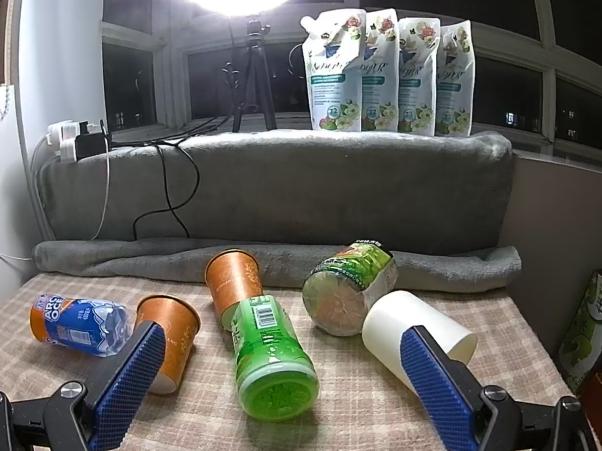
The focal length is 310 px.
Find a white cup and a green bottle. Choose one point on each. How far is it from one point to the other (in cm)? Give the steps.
White cup: pixel (397, 310), depth ≈ 26.3 cm
Green bottle: pixel (277, 380), depth ≈ 21.4 cm
Offset in the image plane ≈ 11.6 cm
Depth offset = 26.3 − 21.4 = 4.9 cm
Total distance = √(offset in the image plane² + depth offset²) = √(11.6² + 4.9²) = 12.6 cm
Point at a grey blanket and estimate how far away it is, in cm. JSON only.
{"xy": [173, 260], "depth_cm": 43.8}
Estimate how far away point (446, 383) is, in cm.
7.3
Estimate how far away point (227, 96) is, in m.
1.139
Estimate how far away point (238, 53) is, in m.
1.040
